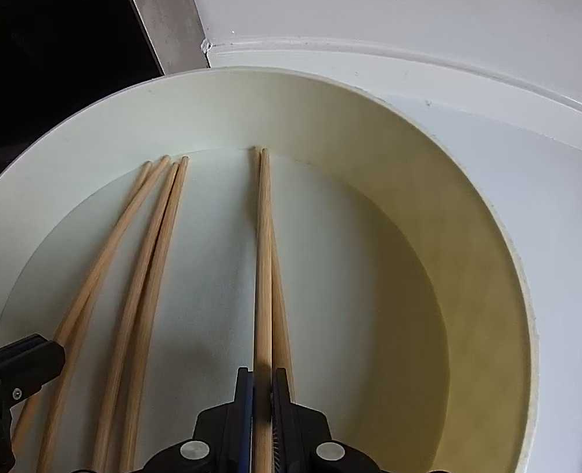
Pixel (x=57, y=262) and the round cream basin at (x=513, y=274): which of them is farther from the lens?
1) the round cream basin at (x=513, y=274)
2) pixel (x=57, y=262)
2
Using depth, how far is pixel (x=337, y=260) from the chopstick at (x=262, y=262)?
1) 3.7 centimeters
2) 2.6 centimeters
1
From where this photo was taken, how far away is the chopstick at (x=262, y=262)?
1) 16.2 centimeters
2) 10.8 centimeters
1
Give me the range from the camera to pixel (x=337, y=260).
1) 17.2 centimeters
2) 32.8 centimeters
1
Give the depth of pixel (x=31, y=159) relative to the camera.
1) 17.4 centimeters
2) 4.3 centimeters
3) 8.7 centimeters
1
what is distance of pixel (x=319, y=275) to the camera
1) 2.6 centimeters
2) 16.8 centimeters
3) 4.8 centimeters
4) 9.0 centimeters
2
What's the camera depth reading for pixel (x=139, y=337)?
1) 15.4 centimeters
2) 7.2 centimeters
1
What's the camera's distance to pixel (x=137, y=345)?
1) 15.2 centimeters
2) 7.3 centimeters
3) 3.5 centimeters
1
